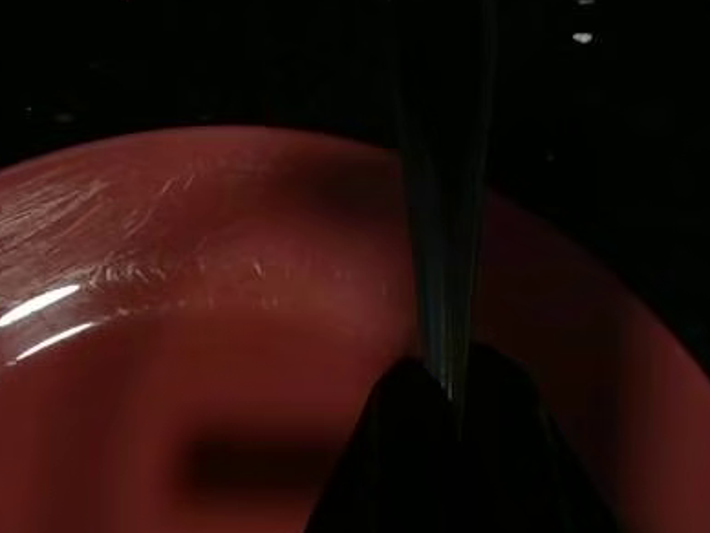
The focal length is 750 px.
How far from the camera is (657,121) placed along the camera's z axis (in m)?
0.193

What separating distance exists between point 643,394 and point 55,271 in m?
0.121

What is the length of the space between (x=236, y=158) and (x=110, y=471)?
6.8cm

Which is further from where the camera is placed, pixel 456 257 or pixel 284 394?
pixel 284 394

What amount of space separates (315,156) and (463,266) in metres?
0.061

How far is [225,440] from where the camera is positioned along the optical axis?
0.488ft

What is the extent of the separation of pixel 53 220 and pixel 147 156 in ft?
0.080

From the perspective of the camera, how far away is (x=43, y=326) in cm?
16.2

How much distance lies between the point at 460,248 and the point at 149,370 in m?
0.084

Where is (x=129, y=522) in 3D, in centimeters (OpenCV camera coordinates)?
(-4.4, 5.0, 14.5)

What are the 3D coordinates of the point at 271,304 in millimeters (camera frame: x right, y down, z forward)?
(-18, 8, 160)

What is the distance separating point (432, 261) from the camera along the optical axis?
99mm

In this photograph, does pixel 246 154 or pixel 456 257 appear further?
pixel 246 154

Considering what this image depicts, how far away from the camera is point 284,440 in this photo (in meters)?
0.147

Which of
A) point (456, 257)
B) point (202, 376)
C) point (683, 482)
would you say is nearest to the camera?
point (456, 257)

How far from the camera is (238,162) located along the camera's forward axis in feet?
0.511

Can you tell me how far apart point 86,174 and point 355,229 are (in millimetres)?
59

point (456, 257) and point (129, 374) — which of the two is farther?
point (129, 374)

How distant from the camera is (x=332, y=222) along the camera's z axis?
0.499 feet

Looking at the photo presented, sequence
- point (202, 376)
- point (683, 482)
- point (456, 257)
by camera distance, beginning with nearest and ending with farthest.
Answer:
point (456, 257)
point (683, 482)
point (202, 376)

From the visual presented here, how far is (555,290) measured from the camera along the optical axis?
137 millimetres

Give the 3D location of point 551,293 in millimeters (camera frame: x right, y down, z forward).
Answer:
(37, 5, 137)

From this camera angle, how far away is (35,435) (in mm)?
153
